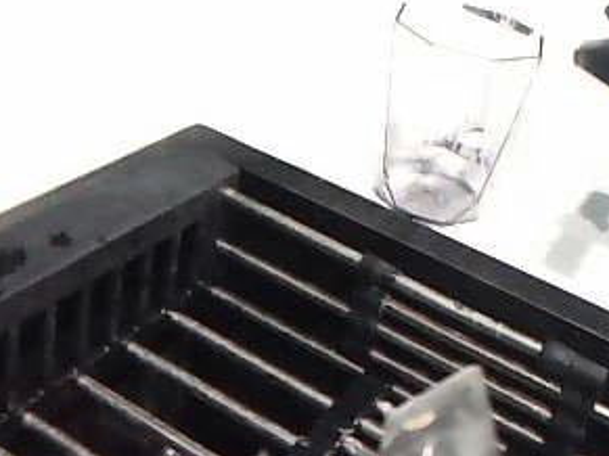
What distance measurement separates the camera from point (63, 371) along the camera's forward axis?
45.6 cm

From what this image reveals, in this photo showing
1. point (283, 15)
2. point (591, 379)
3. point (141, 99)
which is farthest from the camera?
point (283, 15)

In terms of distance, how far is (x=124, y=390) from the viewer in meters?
0.474

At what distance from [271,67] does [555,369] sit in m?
0.305

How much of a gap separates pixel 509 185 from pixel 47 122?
0.261 metres

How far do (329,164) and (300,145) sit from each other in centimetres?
2.4

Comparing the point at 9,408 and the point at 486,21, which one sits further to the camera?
the point at 486,21

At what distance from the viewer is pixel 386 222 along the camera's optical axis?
0.487m

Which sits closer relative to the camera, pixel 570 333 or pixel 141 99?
pixel 570 333

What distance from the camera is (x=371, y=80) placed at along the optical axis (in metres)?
0.646

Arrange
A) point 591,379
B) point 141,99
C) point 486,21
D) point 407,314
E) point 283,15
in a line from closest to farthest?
point 591,379 < point 407,314 < point 486,21 < point 141,99 < point 283,15

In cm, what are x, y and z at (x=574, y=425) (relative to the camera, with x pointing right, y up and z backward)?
(12.3, -9.0, -43.1)

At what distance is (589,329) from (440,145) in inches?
4.61

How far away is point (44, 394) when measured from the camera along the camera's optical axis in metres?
0.449

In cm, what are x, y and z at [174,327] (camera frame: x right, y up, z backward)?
(-6.6, -5.0, -50.5)

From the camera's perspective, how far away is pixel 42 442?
0.435 metres

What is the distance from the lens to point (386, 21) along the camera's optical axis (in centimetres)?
75.1

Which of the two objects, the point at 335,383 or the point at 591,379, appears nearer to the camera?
the point at 591,379

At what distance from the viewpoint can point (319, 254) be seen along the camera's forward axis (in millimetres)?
487

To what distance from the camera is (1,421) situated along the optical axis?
0.432 metres

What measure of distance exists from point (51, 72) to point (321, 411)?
266 millimetres

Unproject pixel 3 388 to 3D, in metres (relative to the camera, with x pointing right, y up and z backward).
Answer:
(-0.124, -0.066, -0.423)

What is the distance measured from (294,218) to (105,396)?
124mm
